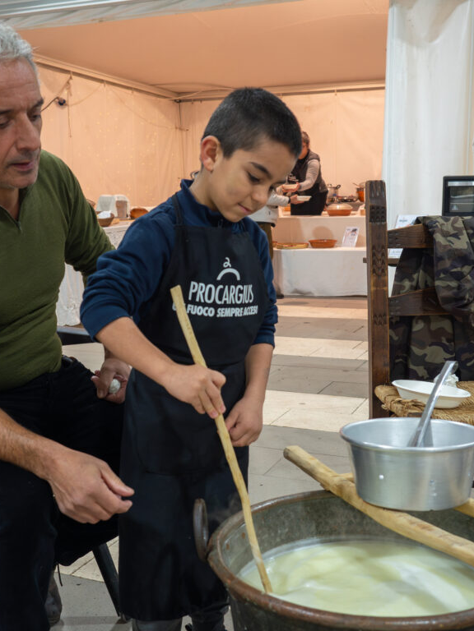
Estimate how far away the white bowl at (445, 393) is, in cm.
186.6
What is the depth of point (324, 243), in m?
7.12
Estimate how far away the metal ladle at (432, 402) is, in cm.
99.9
